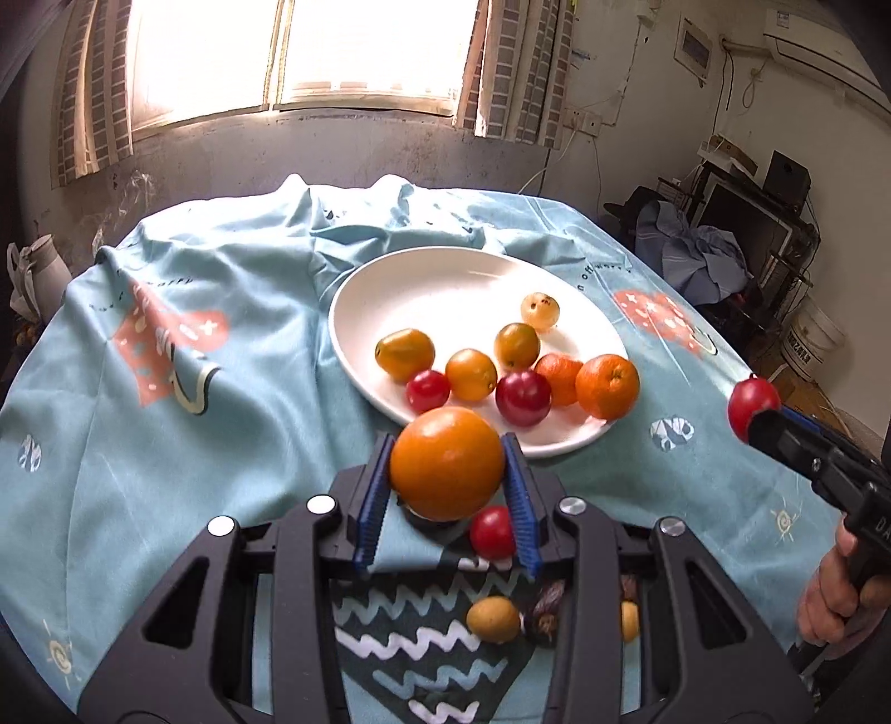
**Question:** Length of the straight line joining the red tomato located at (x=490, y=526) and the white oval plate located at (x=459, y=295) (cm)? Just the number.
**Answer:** 23.6

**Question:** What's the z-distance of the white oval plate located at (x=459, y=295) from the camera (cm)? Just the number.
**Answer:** 34.5

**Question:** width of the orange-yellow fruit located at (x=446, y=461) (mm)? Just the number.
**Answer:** 37

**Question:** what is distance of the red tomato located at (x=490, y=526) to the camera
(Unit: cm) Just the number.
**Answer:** 16.2

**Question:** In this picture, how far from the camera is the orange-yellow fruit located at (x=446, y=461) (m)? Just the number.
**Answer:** 0.098

